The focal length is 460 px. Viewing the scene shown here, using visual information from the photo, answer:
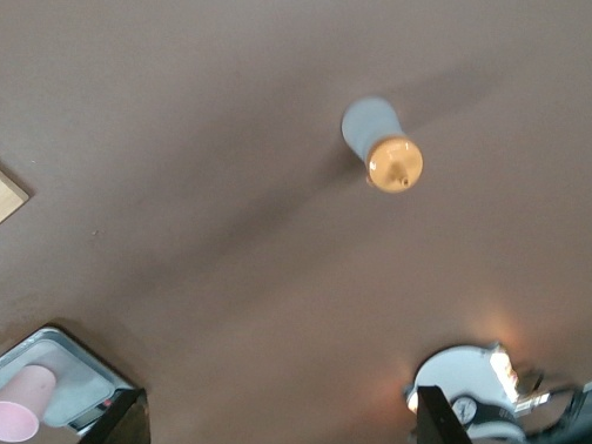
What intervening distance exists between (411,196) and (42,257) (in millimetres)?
528

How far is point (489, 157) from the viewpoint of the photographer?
1.972 ft

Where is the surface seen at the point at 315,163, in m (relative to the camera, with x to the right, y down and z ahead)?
(0.026, -0.076, 0.601)

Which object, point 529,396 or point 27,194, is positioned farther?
point 529,396

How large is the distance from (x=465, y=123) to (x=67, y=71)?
49.1 cm

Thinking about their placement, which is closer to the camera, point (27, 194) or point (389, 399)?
point (27, 194)

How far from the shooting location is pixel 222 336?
0.729m

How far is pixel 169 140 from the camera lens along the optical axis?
1.914 ft

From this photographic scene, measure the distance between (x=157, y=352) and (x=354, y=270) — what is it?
346 mm

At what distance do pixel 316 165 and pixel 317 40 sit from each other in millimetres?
154

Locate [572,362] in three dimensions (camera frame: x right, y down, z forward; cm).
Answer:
(49.0, 24.9, 77.6)

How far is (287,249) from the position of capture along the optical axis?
65.9 centimetres

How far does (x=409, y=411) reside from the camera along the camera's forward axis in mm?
820

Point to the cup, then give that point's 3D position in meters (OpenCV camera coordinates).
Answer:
(17, 403), at (-0.372, 0.242, 0.613)

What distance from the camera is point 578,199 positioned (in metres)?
0.632

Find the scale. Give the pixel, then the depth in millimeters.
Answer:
(68, 363), 697 millimeters

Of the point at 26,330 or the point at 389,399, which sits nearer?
the point at 26,330

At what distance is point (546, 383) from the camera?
767mm

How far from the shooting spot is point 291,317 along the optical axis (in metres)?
0.715
